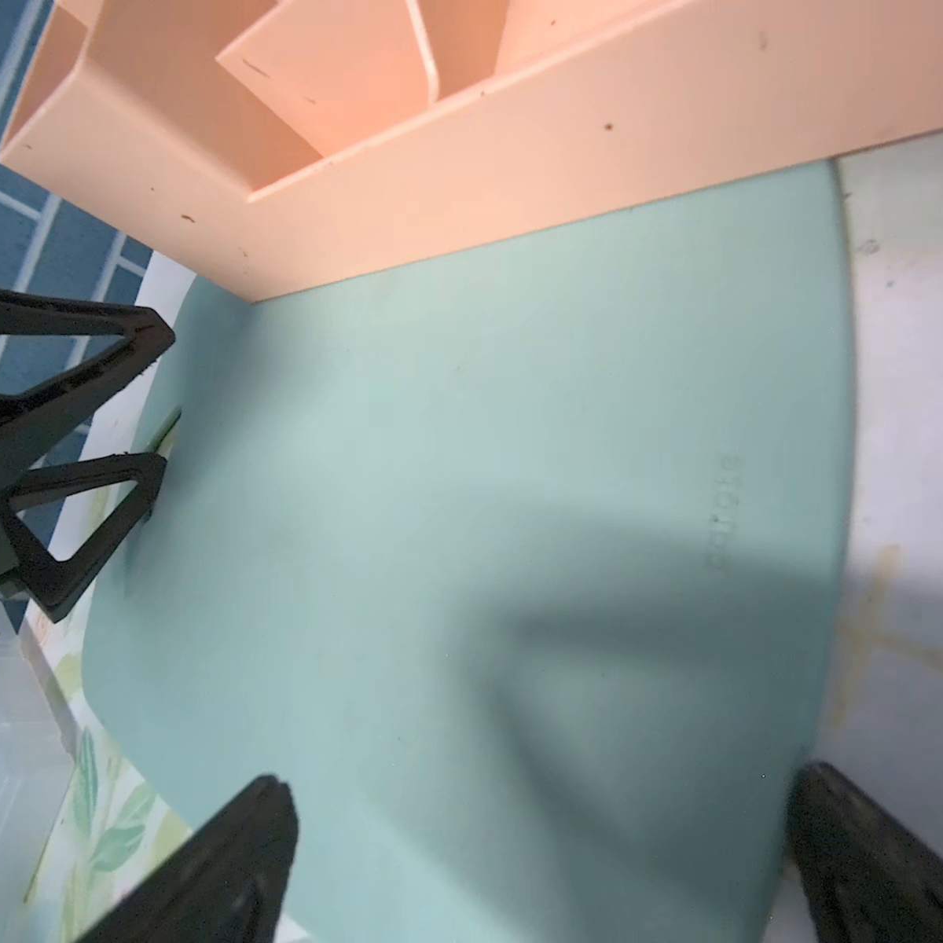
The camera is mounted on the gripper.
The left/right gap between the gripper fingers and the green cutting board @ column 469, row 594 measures 13 mm to the left.
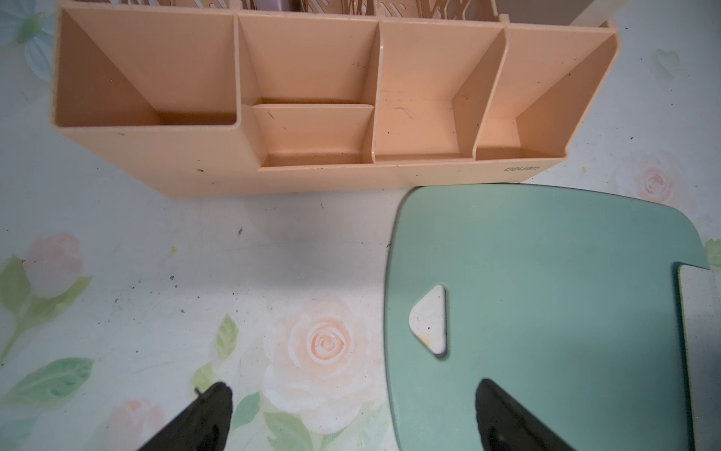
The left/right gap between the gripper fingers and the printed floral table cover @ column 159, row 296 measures 150 mm to the left.
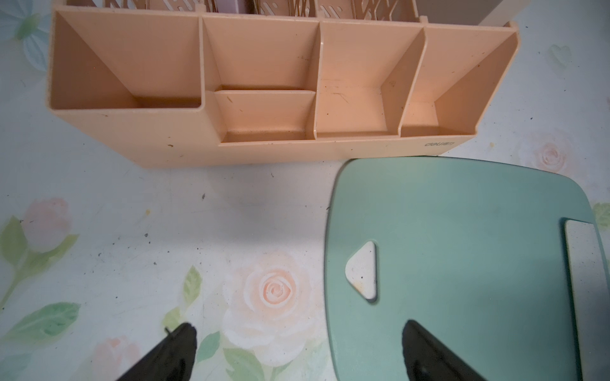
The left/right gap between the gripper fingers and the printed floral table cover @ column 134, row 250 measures 151 mm to the left.
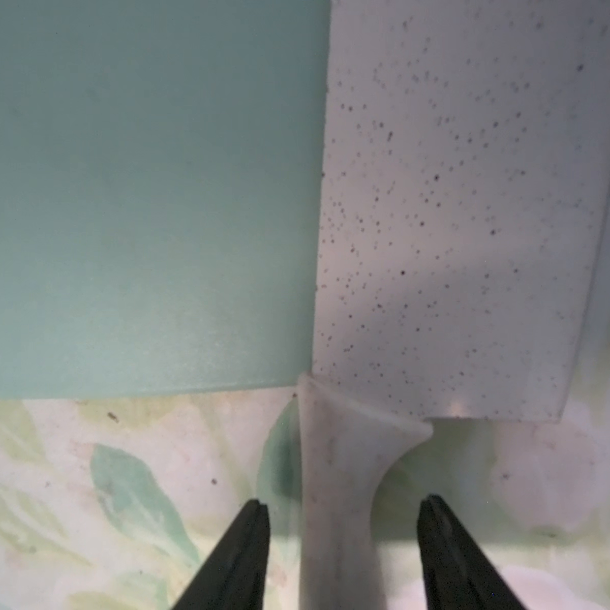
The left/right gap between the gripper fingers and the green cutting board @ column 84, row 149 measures 61 mm to the left.
